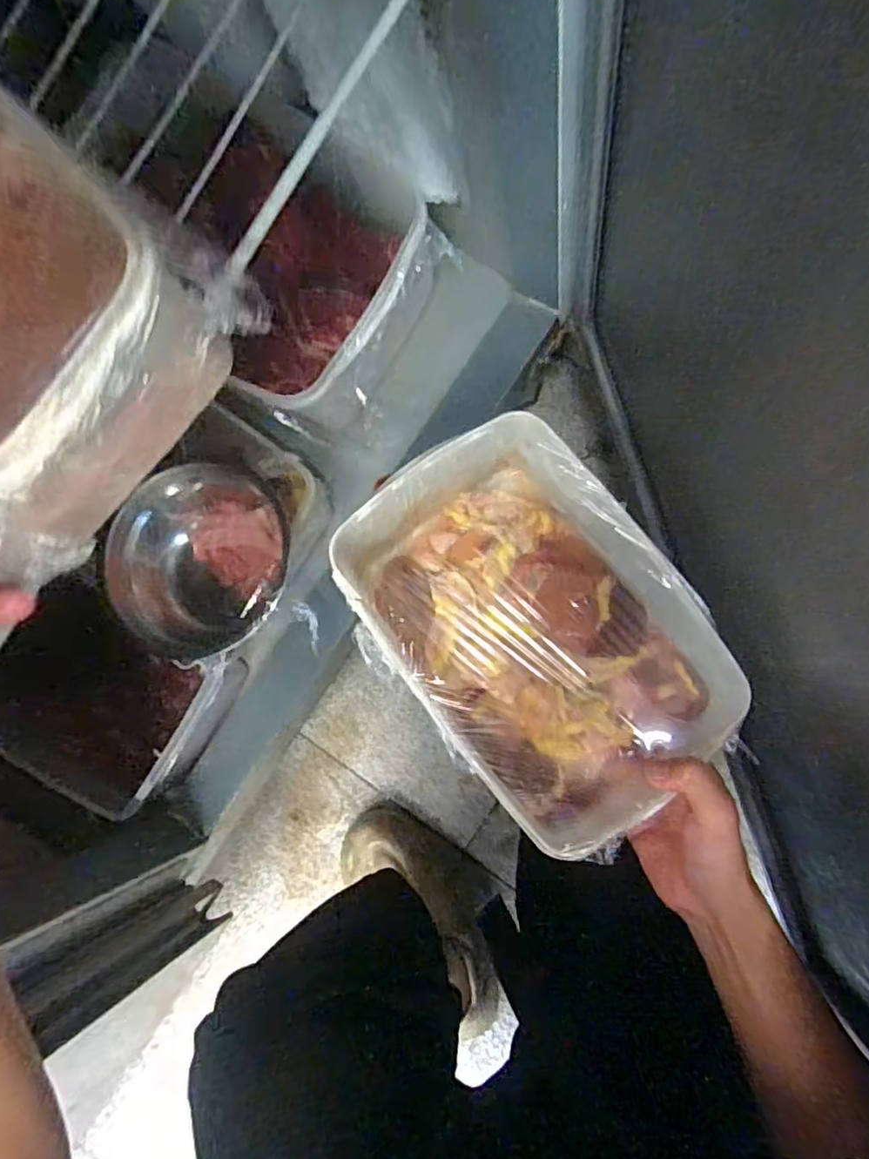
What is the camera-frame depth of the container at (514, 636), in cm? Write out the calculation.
Edge pixels: (386, 481), (663, 805)
Real size across the line of sight ≈ 29.9 cm
Apparent size = √((663 - 386)² + (805 - 481)²) = 426 px
Focal length ≈ 610 px
Depth = focal length × real size / apparent size = 610 × 29.9 / 426 = 42.8 cm
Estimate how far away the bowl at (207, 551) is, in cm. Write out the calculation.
Edge pixels: (192, 463), (192, 663)
Real size across the line of sight ≈ 17.4 cm
Apparent size = 663 - 463 = 200 px
Depth = focal length × real size / apparent size = 610 × 17.4 / 200 = 53.1 cm
